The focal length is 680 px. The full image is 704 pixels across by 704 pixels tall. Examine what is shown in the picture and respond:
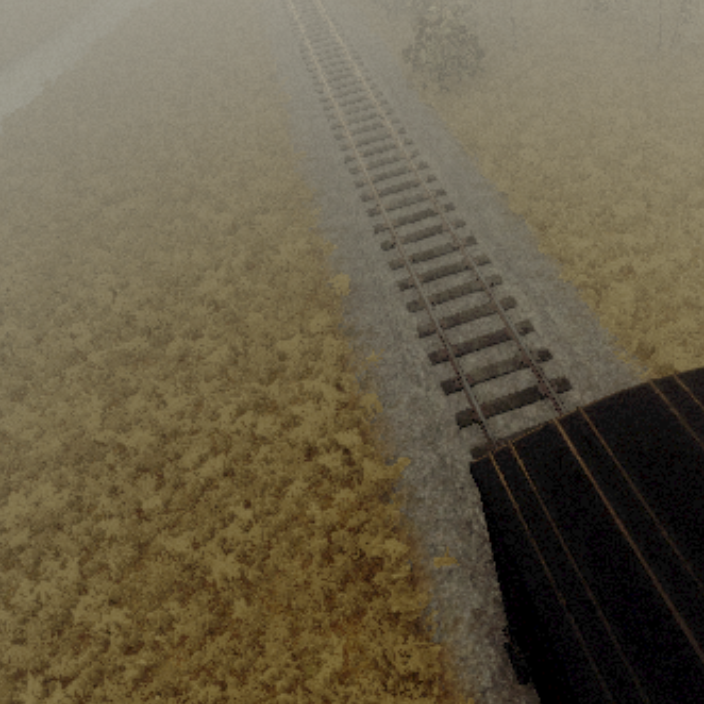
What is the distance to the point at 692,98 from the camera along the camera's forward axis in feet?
72.8

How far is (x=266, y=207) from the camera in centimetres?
2342

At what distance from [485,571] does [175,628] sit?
5611 mm

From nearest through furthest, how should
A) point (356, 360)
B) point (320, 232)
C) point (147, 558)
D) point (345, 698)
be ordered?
1. point (345, 698)
2. point (147, 558)
3. point (356, 360)
4. point (320, 232)

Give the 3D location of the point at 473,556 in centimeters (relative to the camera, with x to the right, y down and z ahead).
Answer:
(216, 350, 1195)

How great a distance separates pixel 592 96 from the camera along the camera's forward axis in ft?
78.5

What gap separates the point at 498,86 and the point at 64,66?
95.7ft

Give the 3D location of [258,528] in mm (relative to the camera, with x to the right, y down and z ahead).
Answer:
(-1674, 3292, 13643)

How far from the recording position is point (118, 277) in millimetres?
22335

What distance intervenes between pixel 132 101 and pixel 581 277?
2609 centimetres

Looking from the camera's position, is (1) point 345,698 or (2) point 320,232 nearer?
(1) point 345,698

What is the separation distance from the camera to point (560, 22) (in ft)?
97.1

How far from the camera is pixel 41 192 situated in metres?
28.0

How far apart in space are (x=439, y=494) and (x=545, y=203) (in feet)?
32.4

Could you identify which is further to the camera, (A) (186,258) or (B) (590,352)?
(A) (186,258)

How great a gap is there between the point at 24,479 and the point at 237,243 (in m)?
8.89

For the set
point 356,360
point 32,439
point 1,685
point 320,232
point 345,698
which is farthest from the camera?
point 320,232

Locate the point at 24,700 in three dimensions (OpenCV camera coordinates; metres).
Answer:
(-5.32, 5.74, 12.80)

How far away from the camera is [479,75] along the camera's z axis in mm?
27128

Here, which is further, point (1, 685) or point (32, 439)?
point (32, 439)

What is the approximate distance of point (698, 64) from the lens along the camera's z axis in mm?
23679

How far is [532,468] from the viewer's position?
6.89 m

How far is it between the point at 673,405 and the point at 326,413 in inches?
372
